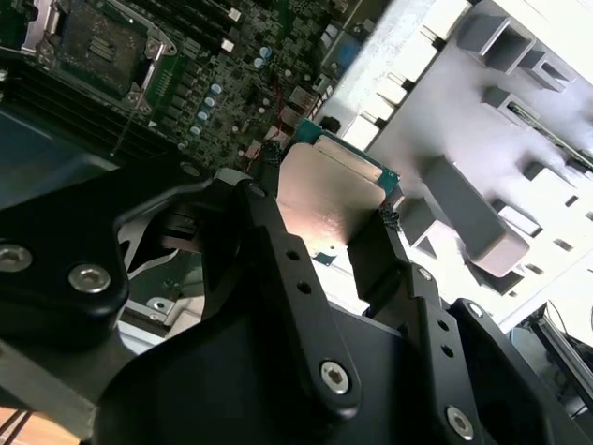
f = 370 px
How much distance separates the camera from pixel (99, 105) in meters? 0.314 m
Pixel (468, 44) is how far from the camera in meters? 0.289 m
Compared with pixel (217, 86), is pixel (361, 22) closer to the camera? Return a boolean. true
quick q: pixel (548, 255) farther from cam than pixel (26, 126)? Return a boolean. true
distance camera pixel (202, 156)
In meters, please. 0.338 m
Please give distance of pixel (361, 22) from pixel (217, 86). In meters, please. 0.147 m
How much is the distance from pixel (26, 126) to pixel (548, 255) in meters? 0.541 m
